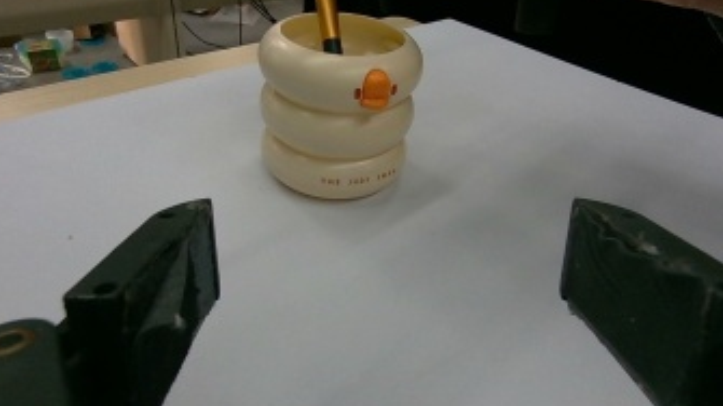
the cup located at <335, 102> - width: 0.096 metres
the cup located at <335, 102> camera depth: 0.266 metres
